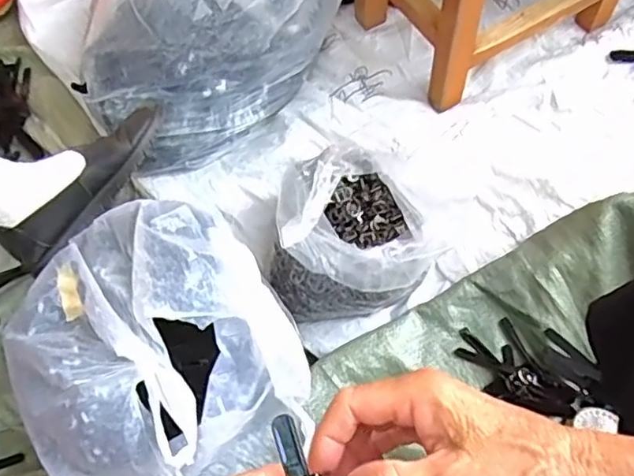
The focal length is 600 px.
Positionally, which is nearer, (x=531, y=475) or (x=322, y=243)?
(x=531, y=475)

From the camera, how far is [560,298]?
66.4 centimetres

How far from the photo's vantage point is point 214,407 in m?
0.569

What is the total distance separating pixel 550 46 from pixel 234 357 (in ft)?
2.150

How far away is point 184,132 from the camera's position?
782mm

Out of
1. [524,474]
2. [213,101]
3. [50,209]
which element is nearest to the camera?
[524,474]

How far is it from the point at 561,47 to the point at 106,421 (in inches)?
30.89

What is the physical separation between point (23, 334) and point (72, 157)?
0.205 metres

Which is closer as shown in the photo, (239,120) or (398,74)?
(239,120)

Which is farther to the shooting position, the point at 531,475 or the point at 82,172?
the point at 82,172

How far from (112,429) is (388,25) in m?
0.693

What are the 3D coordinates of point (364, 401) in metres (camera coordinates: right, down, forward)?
(0.022, 0.077, 0.282)

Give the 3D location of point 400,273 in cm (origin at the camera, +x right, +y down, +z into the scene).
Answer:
(8.5, 3.6, 61.0)

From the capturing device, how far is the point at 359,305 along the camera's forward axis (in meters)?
0.675

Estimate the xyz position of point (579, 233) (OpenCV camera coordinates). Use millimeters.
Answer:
(284, -5, 653)

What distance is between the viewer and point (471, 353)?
681 millimetres

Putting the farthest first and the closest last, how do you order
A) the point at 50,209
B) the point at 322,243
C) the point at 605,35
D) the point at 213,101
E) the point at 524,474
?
the point at 605,35
the point at 213,101
the point at 50,209
the point at 322,243
the point at 524,474

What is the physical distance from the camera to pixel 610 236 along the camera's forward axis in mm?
646

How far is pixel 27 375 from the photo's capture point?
0.591 m

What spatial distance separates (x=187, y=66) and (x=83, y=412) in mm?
419

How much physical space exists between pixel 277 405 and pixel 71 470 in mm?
199

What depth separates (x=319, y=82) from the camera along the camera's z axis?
861 millimetres

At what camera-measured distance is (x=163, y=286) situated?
57.0 centimetres
